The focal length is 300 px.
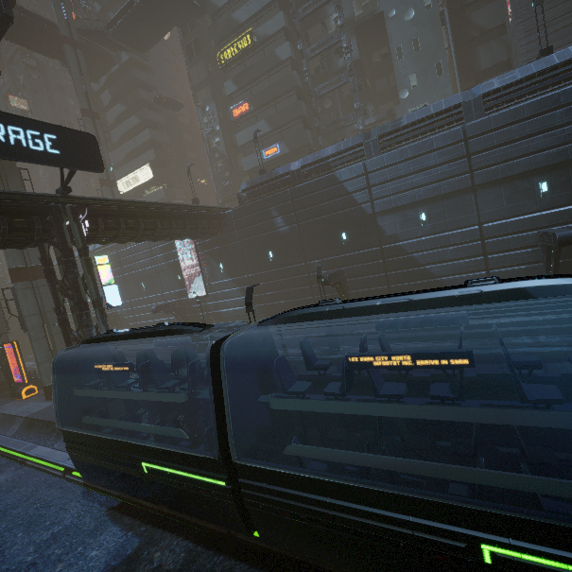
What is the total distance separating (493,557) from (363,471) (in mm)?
2124

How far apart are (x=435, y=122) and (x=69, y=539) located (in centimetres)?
2658

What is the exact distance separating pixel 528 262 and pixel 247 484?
19.3 meters

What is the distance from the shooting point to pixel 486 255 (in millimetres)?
18651

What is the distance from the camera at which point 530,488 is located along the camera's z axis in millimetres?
4237

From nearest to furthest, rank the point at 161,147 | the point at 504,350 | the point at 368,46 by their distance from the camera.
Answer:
the point at 504,350, the point at 368,46, the point at 161,147

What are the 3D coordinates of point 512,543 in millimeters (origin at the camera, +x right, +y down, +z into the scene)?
(3212, 3640, 4268)

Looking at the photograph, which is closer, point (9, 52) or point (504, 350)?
point (504, 350)

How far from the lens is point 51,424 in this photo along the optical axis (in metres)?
18.3

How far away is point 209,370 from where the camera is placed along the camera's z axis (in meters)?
7.07

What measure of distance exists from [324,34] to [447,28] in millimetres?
12211

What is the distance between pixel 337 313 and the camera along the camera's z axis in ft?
20.1

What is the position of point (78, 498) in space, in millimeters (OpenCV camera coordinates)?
(-8274, 8506, 12041)

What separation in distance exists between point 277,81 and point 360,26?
9.83 m

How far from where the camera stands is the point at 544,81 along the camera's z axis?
1624 centimetres

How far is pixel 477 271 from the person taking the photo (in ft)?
62.3

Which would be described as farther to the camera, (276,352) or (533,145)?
(533,145)

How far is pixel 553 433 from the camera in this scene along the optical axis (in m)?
5.98

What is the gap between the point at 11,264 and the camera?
21841mm

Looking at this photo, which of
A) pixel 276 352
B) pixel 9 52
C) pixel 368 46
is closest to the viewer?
pixel 276 352

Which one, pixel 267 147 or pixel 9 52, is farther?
pixel 9 52

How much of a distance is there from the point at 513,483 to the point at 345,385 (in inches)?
107

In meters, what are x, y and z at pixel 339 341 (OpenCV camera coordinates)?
(3.83, 3.96, 21.45)
